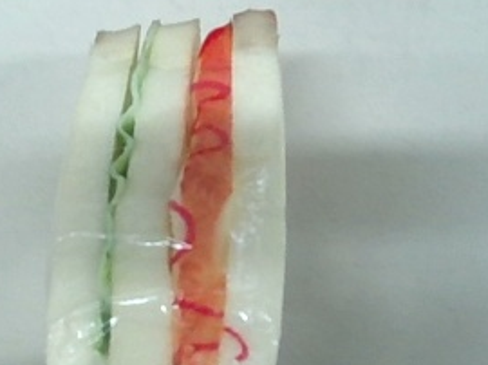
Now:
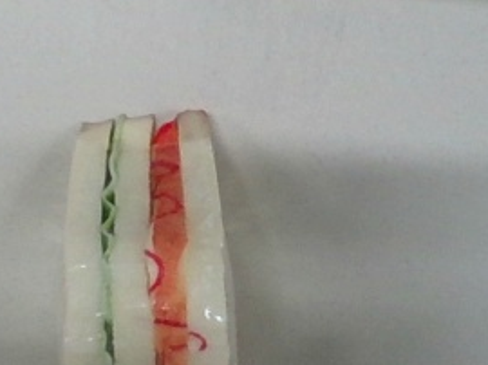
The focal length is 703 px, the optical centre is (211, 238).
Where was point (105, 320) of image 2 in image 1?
moved
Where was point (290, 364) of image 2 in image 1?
out of view
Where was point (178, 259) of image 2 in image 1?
moved
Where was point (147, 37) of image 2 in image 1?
hidden
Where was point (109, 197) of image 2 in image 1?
moved
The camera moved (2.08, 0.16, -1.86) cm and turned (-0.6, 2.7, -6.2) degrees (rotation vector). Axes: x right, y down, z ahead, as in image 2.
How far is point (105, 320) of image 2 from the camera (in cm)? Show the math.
Match in image 1: it moved, so can't triangulate
Depth by eye ≈ 19.5 cm
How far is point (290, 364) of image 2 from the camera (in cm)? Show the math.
Match in image 1: out of view, so can't triangulate
Depth by eye ≈ 28.0 cm
